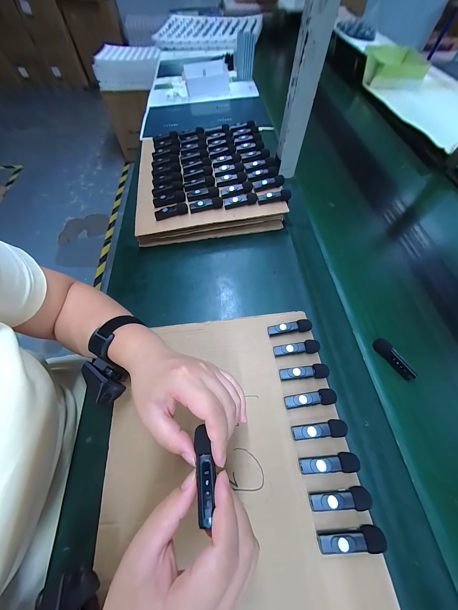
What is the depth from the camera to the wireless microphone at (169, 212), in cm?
41.1
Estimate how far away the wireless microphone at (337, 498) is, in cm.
22.9
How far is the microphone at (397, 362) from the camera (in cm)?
31.0
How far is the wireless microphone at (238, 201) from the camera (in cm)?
41.0
